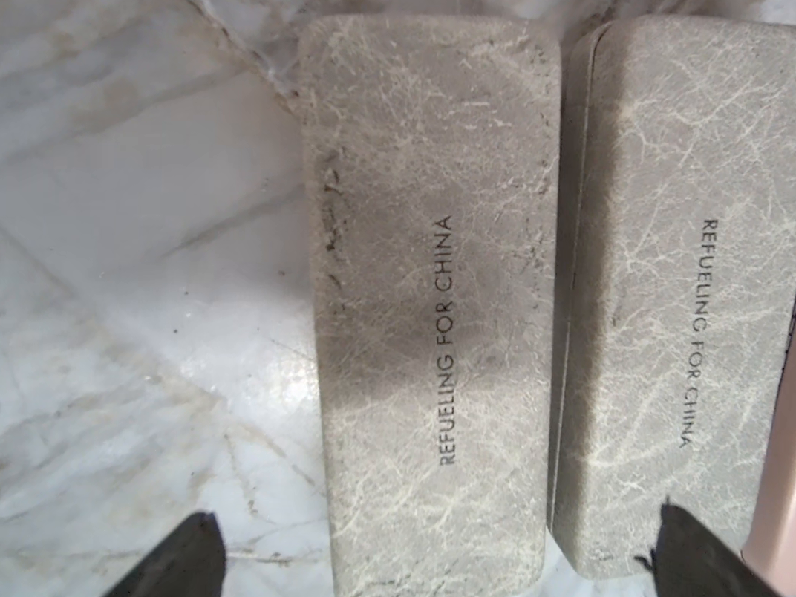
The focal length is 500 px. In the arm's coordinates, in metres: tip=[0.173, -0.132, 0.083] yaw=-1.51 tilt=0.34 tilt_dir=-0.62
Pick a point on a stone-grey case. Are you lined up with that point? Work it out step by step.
Stone-grey case: at (428, 291)
Going straight down, the gripper lands at: (404, 420)
Offset right in the image ≈ 0.006 m
Offset up in the image ≈ 0.034 m
Image right, in the arm's axes = (cos(yaw), sin(yaw)) = (cos(-1.51), sin(-1.51)) = (0.061, -0.998)
Image up, in the arm's axes = (-sin(yaw), cos(yaw)) = (0.998, 0.061)
Move = offset right × image right + offset up × image up = 0.006 × (0.061, -0.998) + 0.034 × (0.998, 0.061) = (0.034, -0.004) m
New position = tip + move = (0.173, -0.132) + (0.034, -0.004) = (0.207, -0.136) m
Distance to move = √(0.034² + (-0.004)²) = 0.034 m
Lined up (within 0.02 m)? 0.034 ≥ 0.02, so no
